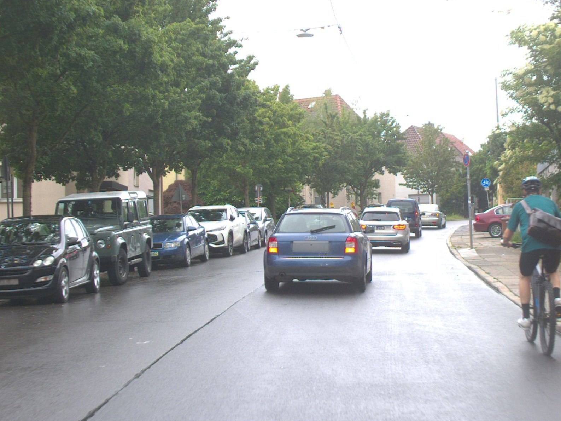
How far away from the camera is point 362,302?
744 inches

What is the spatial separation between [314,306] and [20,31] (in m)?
7.43

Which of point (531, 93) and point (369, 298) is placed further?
point (531, 93)

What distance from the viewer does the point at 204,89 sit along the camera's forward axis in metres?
36.9

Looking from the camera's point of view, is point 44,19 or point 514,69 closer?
point 44,19

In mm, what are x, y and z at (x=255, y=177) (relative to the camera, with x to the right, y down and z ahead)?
(-1319, -1702, 63402)

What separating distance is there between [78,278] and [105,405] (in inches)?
452

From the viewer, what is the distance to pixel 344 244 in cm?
1946

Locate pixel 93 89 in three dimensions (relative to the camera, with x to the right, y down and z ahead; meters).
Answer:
(-4.31, -2.77, 27.87)

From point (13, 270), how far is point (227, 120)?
23.4 meters

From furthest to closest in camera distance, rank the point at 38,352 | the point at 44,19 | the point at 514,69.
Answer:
the point at 514,69, the point at 44,19, the point at 38,352

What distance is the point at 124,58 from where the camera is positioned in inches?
1038

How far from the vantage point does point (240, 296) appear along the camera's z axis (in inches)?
791

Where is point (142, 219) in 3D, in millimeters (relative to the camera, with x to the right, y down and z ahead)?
(-2952, 196, 25900)

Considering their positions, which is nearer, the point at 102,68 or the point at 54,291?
the point at 54,291

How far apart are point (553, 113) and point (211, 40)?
15.8m

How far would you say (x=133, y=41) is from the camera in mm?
26391

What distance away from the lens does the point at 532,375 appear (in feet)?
35.8

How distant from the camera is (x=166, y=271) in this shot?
98.6 ft

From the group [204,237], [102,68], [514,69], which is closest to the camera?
[102,68]

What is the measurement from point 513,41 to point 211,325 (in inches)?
641

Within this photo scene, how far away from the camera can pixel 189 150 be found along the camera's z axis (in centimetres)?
4265

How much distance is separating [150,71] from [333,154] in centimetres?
4238
